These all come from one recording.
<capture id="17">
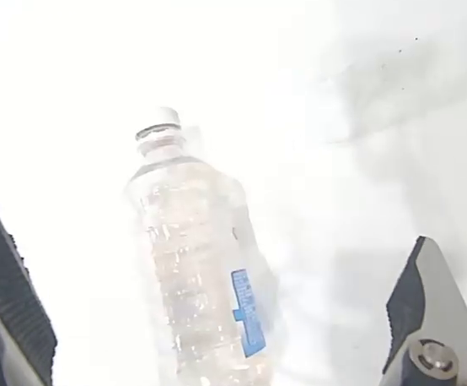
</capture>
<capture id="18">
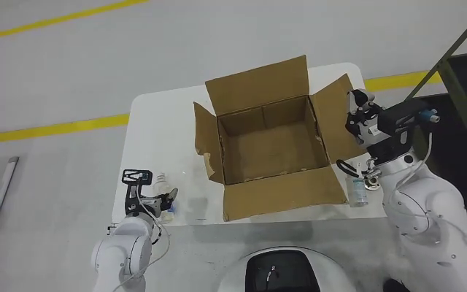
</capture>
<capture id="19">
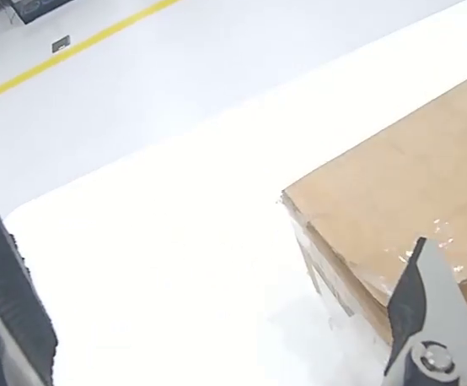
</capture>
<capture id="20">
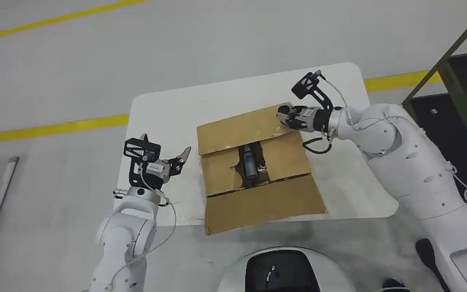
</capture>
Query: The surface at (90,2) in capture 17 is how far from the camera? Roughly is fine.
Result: Estimated at 32 centimeters.
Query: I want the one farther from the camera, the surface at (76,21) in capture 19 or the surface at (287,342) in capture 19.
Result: That's the surface at (76,21) in capture 19.
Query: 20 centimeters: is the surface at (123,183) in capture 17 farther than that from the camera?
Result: yes
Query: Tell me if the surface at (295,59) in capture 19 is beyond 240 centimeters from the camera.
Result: no
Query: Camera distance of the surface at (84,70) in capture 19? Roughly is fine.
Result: The surface at (84,70) in capture 19 sits about 197 centimeters away.
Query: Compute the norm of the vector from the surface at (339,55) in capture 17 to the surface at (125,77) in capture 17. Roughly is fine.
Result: About 15 centimeters apart.
